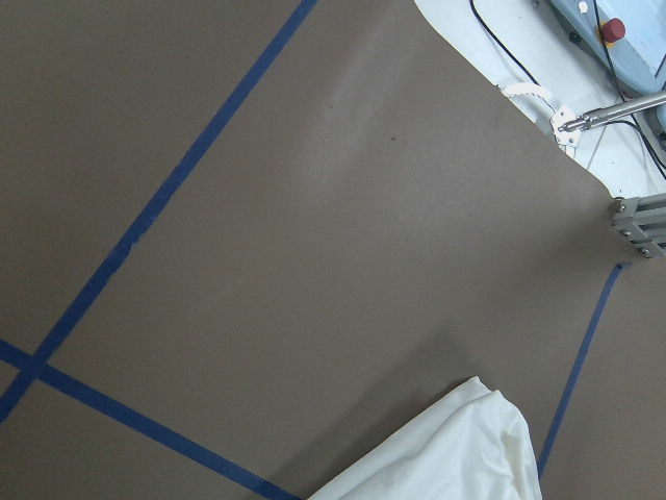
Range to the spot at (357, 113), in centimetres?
39.7 cm
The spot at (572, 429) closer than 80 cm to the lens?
yes
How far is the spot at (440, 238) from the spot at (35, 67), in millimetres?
321 mm
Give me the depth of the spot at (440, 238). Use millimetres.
417 mm
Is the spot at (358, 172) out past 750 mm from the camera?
no
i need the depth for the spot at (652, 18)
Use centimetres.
69.3 cm
